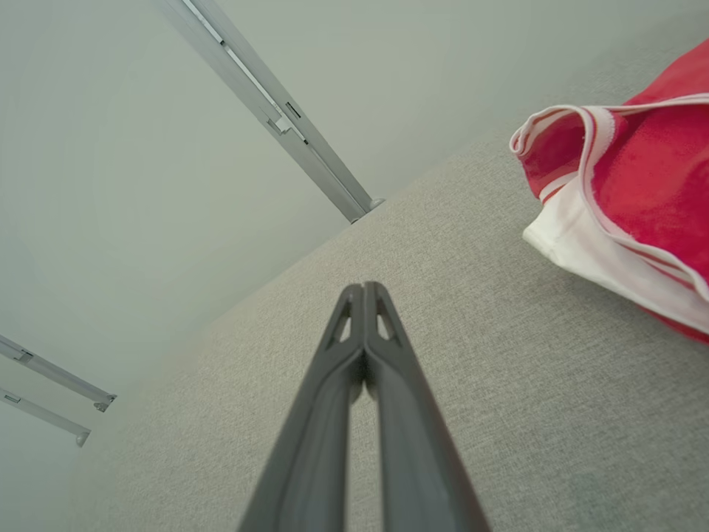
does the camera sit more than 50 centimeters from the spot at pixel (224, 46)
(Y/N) Y
